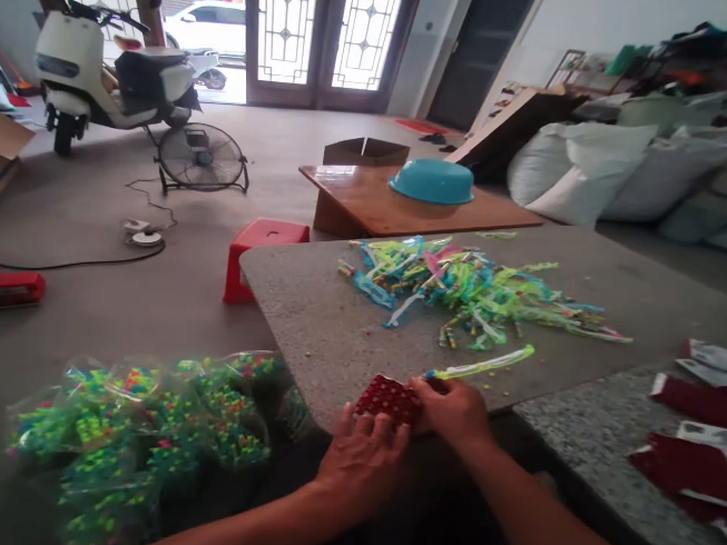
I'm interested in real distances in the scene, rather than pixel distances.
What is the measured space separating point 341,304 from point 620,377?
0.558m

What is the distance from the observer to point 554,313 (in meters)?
0.810

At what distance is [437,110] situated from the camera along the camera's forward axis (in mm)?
5940

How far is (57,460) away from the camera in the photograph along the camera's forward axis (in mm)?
581

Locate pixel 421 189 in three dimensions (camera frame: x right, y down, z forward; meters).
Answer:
(0.204, -0.401, 1.395)

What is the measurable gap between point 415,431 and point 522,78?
7.664m

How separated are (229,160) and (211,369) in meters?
1.798

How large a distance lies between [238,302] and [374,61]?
5478mm

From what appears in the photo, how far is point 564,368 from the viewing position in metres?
0.687

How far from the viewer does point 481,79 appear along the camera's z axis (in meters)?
5.219

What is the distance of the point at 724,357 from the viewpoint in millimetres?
812

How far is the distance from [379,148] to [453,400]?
1.809m

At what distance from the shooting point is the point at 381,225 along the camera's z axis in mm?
1086

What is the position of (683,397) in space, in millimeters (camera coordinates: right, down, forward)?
(573, 305, 683)

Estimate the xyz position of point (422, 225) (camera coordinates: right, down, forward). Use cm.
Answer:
(18.1, -19.5, 119.2)

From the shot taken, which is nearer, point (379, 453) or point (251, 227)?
point (379, 453)

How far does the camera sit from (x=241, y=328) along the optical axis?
1.204 m

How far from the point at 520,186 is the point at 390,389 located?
2.972 meters

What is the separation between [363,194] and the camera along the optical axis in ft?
4.190
